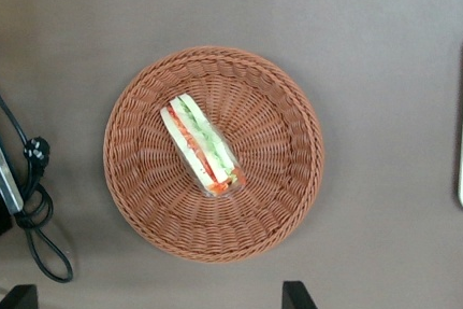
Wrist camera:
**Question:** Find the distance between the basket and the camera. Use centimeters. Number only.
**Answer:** 59.0

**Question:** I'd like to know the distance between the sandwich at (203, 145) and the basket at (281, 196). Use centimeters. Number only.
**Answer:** 15.1

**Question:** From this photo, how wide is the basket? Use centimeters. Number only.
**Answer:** 29.4

